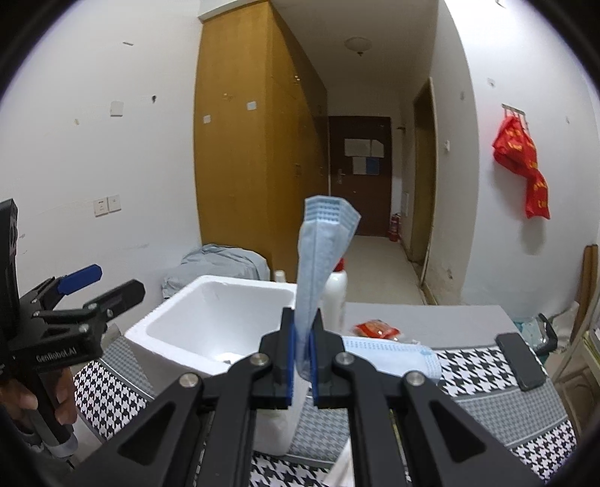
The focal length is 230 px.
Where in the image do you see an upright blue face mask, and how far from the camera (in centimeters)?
(320, 259), 10.3 centimeters

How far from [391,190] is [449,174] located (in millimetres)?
2171

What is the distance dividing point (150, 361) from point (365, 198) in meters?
3.805

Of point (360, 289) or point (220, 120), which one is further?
point (360, 289)

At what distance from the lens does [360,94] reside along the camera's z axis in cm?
302.5

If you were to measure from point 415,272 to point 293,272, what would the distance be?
4.641 ft

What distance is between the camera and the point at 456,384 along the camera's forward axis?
0.271 m

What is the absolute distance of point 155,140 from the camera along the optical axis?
3.490 feet

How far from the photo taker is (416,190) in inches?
94.09

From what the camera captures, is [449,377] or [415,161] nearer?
[449,377]

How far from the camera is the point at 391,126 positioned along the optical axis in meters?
3.086

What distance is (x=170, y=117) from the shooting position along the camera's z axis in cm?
112.4

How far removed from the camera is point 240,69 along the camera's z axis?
44.80 inches

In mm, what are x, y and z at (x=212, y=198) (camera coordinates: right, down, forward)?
(-627, -403, 1517)

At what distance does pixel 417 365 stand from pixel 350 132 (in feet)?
12.776

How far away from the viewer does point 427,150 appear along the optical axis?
7.036 ft

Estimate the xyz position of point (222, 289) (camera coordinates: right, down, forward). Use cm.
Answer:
(-11.3, 5.0, 32.0)
